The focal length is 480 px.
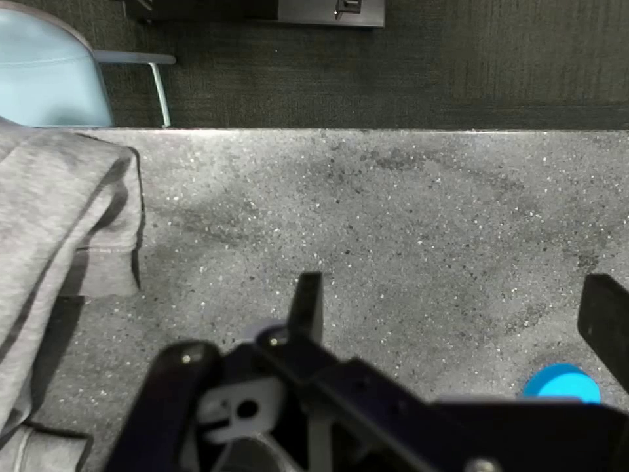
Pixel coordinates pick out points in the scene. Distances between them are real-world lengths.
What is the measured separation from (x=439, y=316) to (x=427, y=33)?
39.94 inches

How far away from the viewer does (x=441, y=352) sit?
434 millimetres

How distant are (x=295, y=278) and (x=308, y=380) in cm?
30.5

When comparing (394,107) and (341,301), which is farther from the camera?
(394,107)

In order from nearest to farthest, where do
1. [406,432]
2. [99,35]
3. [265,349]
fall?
[406,432], [265,349], [99,35]

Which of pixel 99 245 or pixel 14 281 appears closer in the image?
pixel 14 281

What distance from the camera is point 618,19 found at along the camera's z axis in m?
1.255

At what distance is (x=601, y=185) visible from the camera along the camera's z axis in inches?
16.26

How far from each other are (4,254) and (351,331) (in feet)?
0.832

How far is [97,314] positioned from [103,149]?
13.5cm

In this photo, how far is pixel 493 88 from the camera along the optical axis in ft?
4.179

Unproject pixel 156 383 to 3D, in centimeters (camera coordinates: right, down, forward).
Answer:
(-3.2, 3.0, 10.1)

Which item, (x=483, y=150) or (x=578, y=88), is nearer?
(x=483, y=150)

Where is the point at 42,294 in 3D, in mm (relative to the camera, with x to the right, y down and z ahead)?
(-172, 37, 324)

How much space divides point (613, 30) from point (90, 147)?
144.2 cm

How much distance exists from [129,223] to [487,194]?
0.935 ft

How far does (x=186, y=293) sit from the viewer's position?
391mm

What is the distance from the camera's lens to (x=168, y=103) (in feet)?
3.996

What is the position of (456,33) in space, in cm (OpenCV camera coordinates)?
(37.1, -53.0, 122.9)

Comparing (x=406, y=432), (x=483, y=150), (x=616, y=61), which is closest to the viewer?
(x=406, y=432)

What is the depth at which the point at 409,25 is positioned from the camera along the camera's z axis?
1.216m

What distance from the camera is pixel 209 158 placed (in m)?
0.368

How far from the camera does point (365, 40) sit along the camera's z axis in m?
1.217
